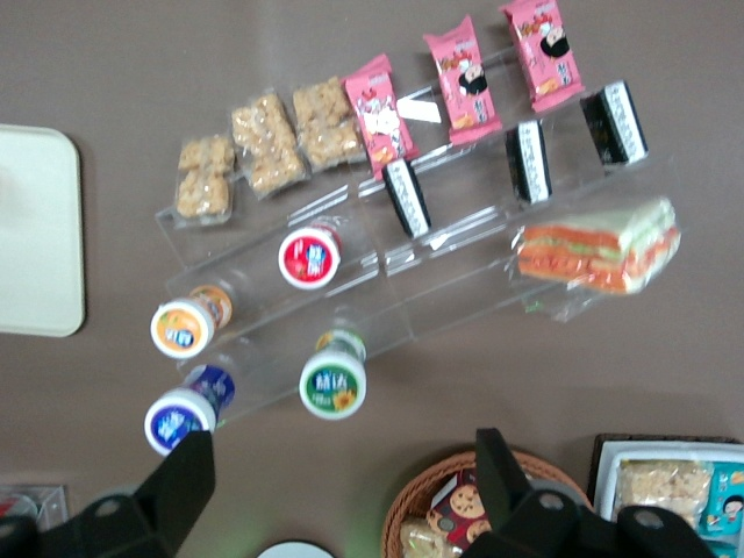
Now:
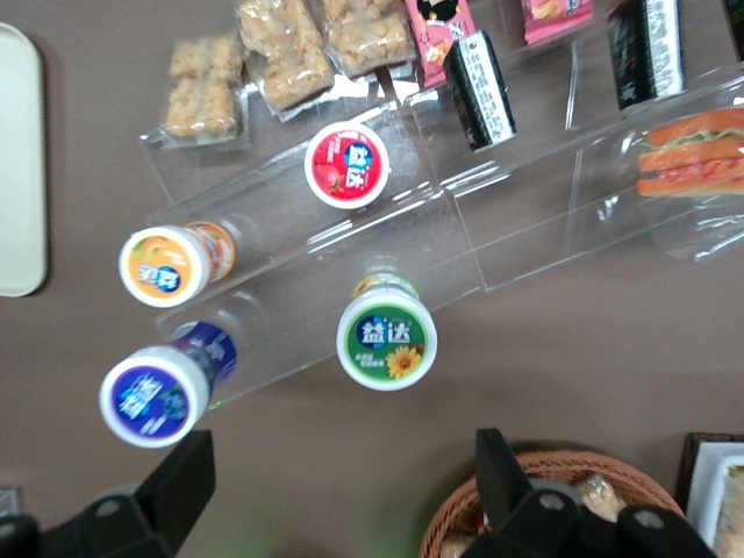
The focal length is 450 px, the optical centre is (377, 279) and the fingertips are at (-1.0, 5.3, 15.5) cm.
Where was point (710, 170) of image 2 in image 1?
[554, 264]
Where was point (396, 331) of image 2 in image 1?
[338, 381]
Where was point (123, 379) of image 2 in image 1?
[158, 414]
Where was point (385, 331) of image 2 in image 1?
[330, 381]
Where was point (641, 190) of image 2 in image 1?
[520, 268]
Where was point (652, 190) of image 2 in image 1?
[527, 270]
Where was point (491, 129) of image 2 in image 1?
[412, 226]
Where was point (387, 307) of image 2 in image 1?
[331, 366]
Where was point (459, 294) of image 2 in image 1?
[393, 343]
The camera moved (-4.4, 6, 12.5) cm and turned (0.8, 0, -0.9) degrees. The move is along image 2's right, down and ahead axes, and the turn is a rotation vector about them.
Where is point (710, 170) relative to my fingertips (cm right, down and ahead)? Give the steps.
In image 1: (554, 264)
Lens distortion: small
Corrected for the turn = (554, 264) rotated by (-0.8, 0, 0.9) degrees = (554, 273)
Shift in x = 554 − 710 = -156 px
Pixels from centre = 554 − 377 = 177 px
Depth = (focal length × move right − pixels from centre × move ahead) ÷ shift = (450 × (-4.4) − 177 × 12.5) ÷ (-156) = (-1980 − 2212.5) ÷ (-156) = -4192.5 ÷ (-156) = 26.9 cm
Right of the camera ≈ 20.2 cm
Down from the camera ≈ -6.6 cm
From the fingertips = (right, down, depth) − fingertips = (20.2, -6.6, 26.9) − (-1.0, 5.3, 15.5) = (21.2, -11.9, 11.4) cm
Between the fingers? no
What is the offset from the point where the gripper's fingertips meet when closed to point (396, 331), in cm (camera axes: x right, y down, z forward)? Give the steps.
In image 1: (338, 381)
Lens distortion: small
Corrected for the turn = (338, 381) rotated by (-0.8, 0, 0.9) degrees = (336, 387)
Shift in x = 336 − 396 = -60 px
Pixels from centre = 336 − 377 = -41 px
Depth = (focal length × move right − pixels from centre × move ahead) ÷ shift = (450 × (-4.4) − (-41) × 12.5) ÷ (-60) = (-1980 − (-512.5)) ÷ (-60) = -1467.5 ÷ (-60) = 24.5 cm
Right of the camera = (x − centre x) × depth ÷ focal length = (396 − 377) × 24.5 ÷ 450 = 1.0 cm
Down from the camera = (y − centre y) × depth ÷ focal length = (331 − 279) × 24.5 ÷ 450 = 2.8 cm
From the fingertips = (right, down, depth) − fingertips = (1.0, 2.8, 24.5) − (-1.0, 5.3, 15.5) = (2.0, -2.5, 9.0) cm
Between the fingers? no
